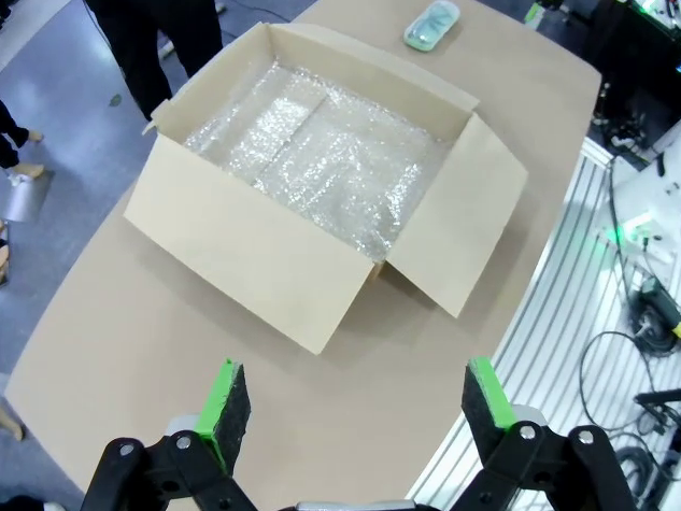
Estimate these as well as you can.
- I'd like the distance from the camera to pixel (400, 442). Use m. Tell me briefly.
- From the lens, pixel (400, 442) is about 0.455 m away.
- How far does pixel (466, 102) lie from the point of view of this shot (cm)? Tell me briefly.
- Pixel (466, 102) appears at a camera distance of 52.8 cm.
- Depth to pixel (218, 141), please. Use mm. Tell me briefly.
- From the viewpoint of this photo, pixel (218, 141) is 569 mm away.
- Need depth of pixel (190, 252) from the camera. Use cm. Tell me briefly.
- From the viewpoint of this photo, pixel (190, 252) is 46.6 cm away.
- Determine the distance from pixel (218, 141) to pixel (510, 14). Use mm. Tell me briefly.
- Pixel (510, 14) lies at a distance from pixel (218, 141) of about 2328 mm.
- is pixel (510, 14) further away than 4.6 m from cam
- nope
